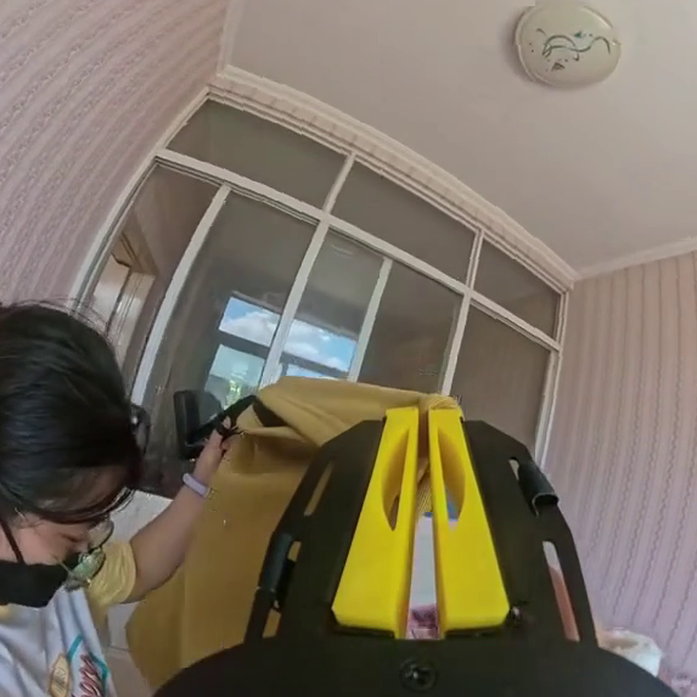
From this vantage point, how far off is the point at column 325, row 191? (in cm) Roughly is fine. 192 centimeters.
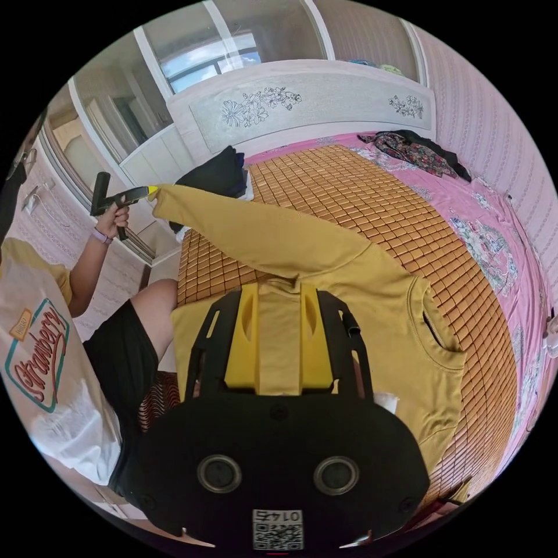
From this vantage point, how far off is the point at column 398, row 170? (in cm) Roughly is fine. 47 centimeters.
